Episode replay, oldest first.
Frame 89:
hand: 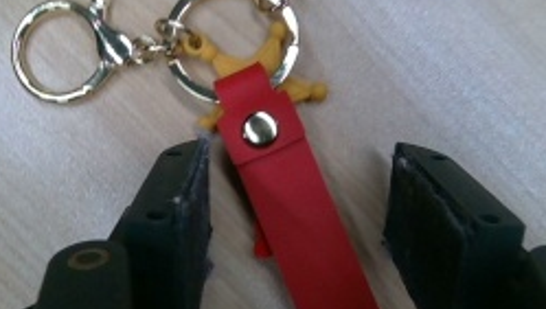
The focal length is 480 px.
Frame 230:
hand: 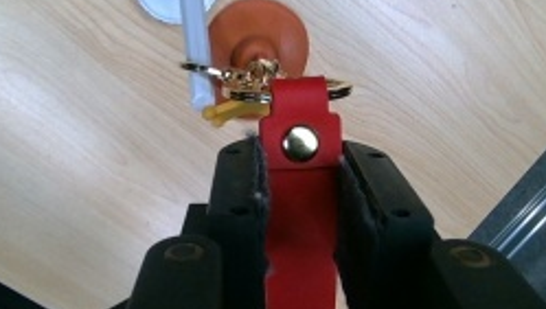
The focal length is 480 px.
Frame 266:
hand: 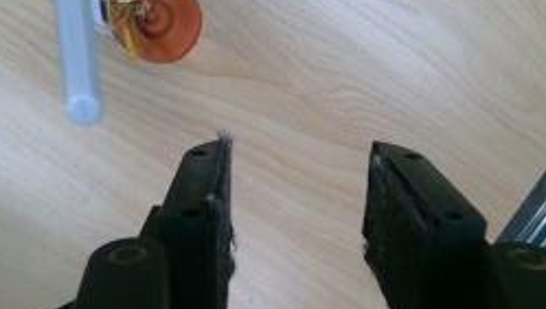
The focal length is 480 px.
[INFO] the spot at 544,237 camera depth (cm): 128
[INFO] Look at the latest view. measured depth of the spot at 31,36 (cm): 28
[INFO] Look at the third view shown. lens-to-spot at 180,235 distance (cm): 8
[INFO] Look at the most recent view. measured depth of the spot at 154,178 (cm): 32
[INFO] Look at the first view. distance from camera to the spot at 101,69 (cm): 11
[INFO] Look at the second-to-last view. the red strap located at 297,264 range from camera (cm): 11
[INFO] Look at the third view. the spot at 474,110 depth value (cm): 36
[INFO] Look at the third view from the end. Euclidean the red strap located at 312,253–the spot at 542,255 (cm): 4
